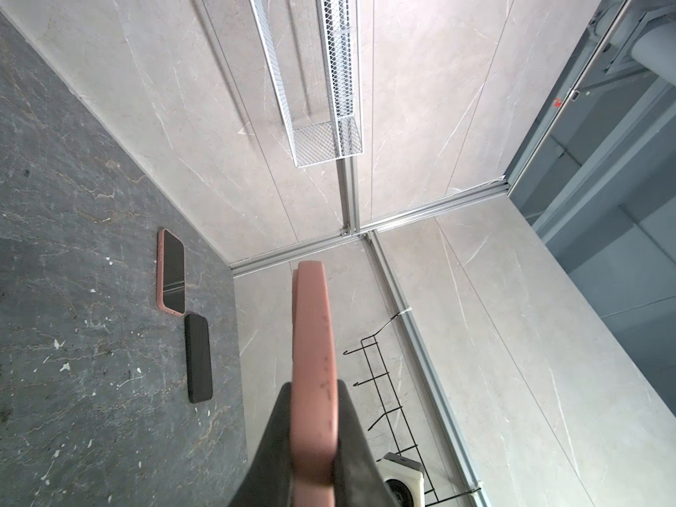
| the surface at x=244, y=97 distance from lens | 49.5 cm |
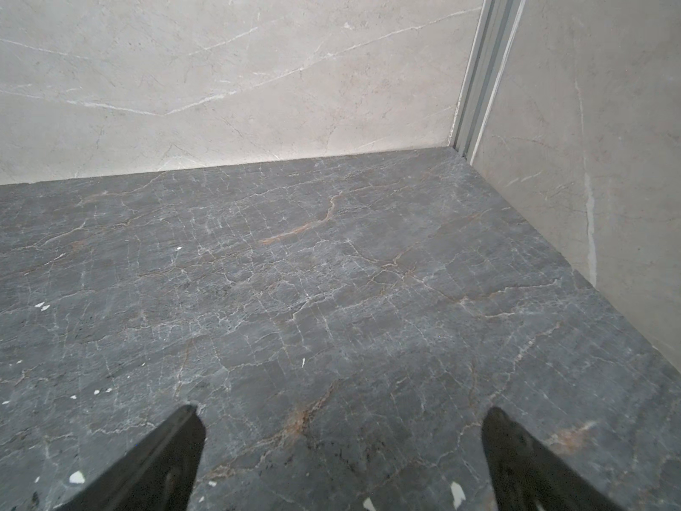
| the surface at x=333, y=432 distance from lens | 17.3 cm |
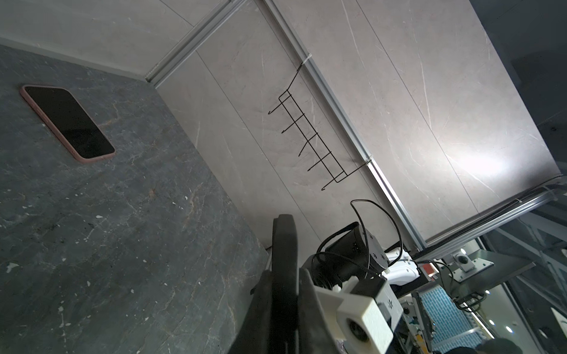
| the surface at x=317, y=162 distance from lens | 72.7 cm |
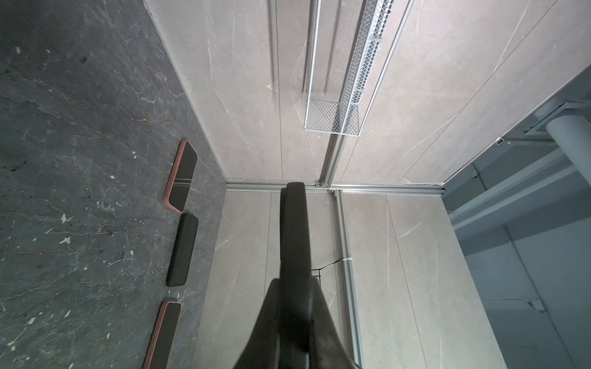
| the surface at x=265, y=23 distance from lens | 40.4 cm |
